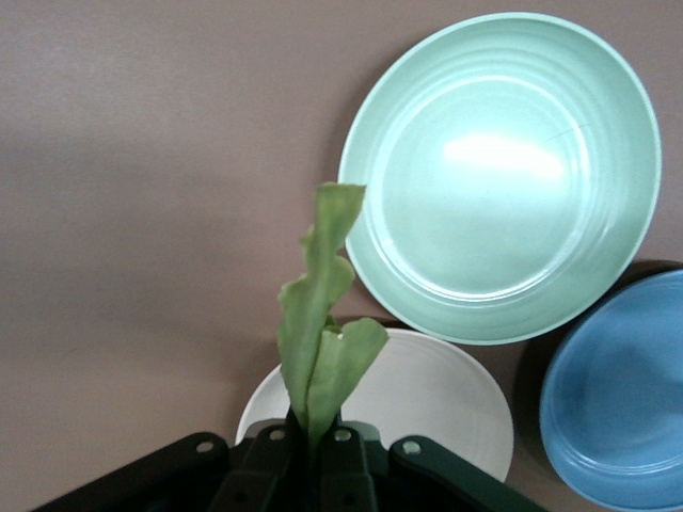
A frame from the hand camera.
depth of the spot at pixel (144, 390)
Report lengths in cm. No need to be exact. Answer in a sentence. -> Along the camera's viewing axis, the spot at pixel (144, 390) is 30 centimeters out.
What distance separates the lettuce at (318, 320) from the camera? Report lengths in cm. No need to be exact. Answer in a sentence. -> From the lens, the lettuce at (318, 320) is about 12 centimeters away.
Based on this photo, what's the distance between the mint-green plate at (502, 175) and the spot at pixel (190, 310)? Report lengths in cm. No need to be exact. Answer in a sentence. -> The mint-green plate at (502, 175) and the spot at pixel (190, 310) are 23 centimeters apart.
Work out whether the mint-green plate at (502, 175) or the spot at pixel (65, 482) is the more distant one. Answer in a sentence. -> As for the mint-green plate at (502, 175) and the spot at pixel (65, 482), the farther away is the spot at pixel (65, 482).
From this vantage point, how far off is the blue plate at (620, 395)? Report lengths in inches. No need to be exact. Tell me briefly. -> The depth of the blue plate at (620, 395) is 12 inches.
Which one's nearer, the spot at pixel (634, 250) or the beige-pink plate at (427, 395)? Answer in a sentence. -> Looking at the spot at pixel (634, 250) and the beige-pink plate at (427, 395), the camera sits closer to the spot at pixel (634, 250).
